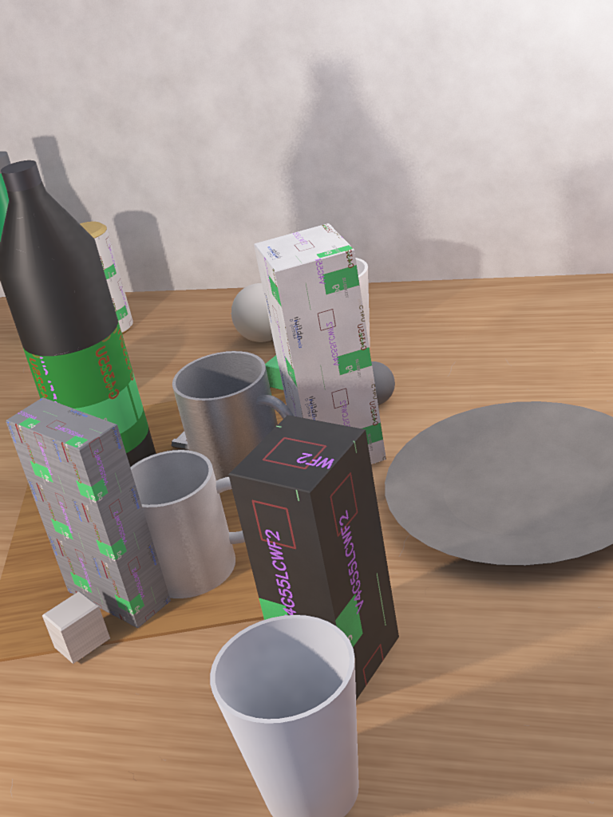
<question>Along the viewing direction, how far away is the cup at [288, 684], in cm? Round it. Digits only.</question>
<answer>70</answer>
<question>Distance of the cup at [288, 684] relative to the bottle at [66, 310], in cm? Round it. Digits only.</question>
<answer>39</answer>
<question>If I'm looking through this camera, how far away is the plate at [508, 483], in cm? Round it. Digits only.</question>
<answer>94</answer>
